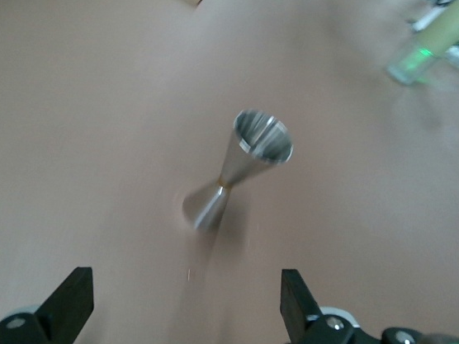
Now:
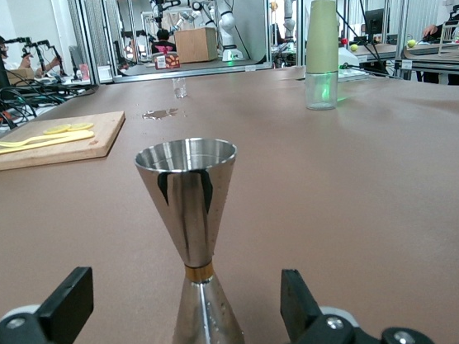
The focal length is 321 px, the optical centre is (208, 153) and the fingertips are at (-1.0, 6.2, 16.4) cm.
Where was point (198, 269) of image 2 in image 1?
[226, 181]
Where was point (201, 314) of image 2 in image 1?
[210, 199]
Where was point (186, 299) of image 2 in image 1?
[208, 189]
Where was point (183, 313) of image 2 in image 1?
[202, 193]
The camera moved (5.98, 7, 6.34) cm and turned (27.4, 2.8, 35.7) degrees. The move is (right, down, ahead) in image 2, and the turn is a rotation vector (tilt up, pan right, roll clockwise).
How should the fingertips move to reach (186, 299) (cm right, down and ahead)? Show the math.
Match in image 1: (208, 189)
Lens distortion: small
Corrected for the turn = (208, 189) rotated by (-27.4, -2.8, -35.7) degrees = (269, 352)
Shift in x = 269 - 186 = 83 px
Pixels from centre = 269 - 208 = 61 px
Depth = (focal length * move right - pixels from centre * move ahead) / shift = (321 * 5.98 - 61 * 6.34) / 83 = (1919.58 - 386.74) / 83 = 1532.84 / 83 = 18.5 cm
Right of the camera = (x - centre x) * depth / focal length = (186 - 208) * 18.5 / 321 = -1.3 cm
Down from the camera = (y - centre y) * depth / focal length = (299 - 153) * 18.5 / 321 = 8.4 cm
From the fingertips = (right, down, depth) - fingertips = (-1.3, 8.4, 18.5) - (-1.0, 6.2, 16.4) = (-0.3, 2.2, 2.1) cm
Would the fingertips close on that exact spot? no
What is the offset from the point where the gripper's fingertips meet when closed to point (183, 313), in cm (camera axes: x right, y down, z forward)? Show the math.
Match in image 1: (202, 193)
Lens distortion: small
Corrected for the turn = (202, 193) rotated by (-27.4, -2.8, -35.7) degrees = (267, 362)
Shift in x = 267 - 183 = 84 px
Pixels from centre = 267 - 208 = 59 px
Depth = (focal length * move right - pixels from centre * move ahead) / shift = (321 * 5.98 - 59 * 6.34) / 84 = (1919.58 - 374.06) / 84 = 1545.52 / 84 = 18.4 cm
Right of the camera = (x - centre x) * depth / focal length = (183 - 208) * 18.4 / 321 = -1.4 cm
Down from the camera = (y - centre y) * depth / focal length = (313 - 153) * 18.4 / 321 = 9.2 cm
From the fingertips = (right, down, depth) - fingertips = (-1.4, 9.2, 18.4) - (-1.0, 6.2, 16.4) = (-0.4, 3.0, 2.0) cm
Would the fingertips close on that exact spot? no
